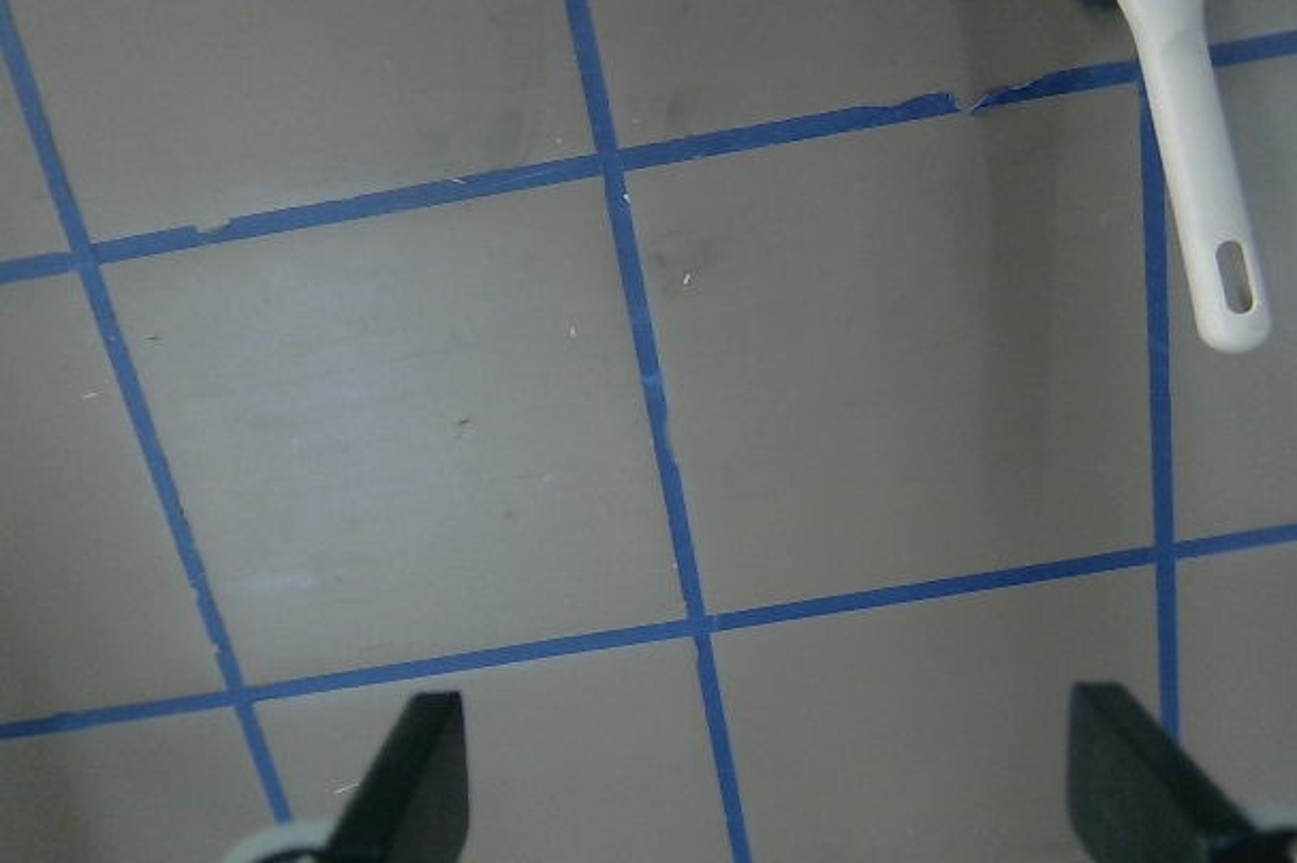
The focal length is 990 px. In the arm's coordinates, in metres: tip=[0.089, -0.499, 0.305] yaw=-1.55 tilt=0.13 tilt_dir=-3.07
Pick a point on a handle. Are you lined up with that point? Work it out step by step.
Handle: at (1204, 191)
Where the gripper would land: (713, 325)
Error right in the picture: about 0.180 m
Error up in the picture: about 0.064 m
Picture right, in the arm's axes = (cos(yaw), sin(yaw)) = (cos(-1.55), sin(-1.55)) = (0.021, -1.000)
Picture up, in the arm's axes = (-sin(yaw), cos(yaw)) = (1.000, 0.021)
Move = error right * picture right + error up * picture up = 0.180 * (0.021, -1.000) + 0.064 * (1.000, 0.021) = (0.068, -0.179) m
Goal = tip + move = (0.089, -0.499) + (0.068, -0.179) = (0.157, -0.678) m
Length of the move = sqrt(0.068^2 + (-0.179)^2) = 0.191 m
Lined up (within 0.02 m)? 0.191 >= 0.02, so no
